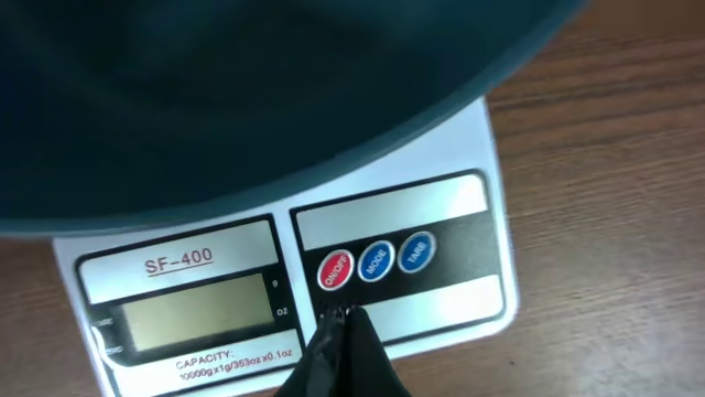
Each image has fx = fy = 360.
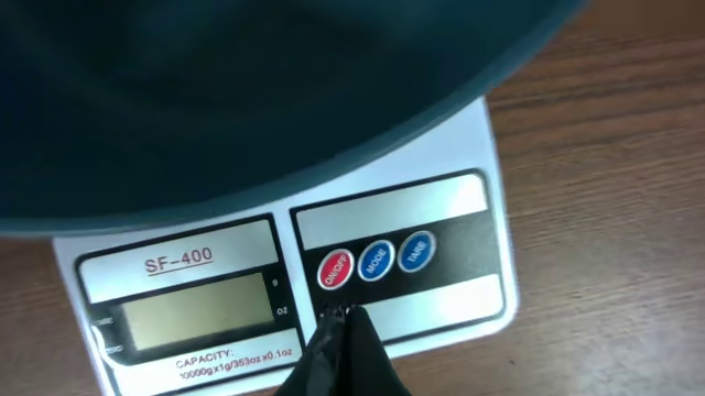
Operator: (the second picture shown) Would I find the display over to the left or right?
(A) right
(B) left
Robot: B
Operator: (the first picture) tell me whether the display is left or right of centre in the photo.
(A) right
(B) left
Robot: B
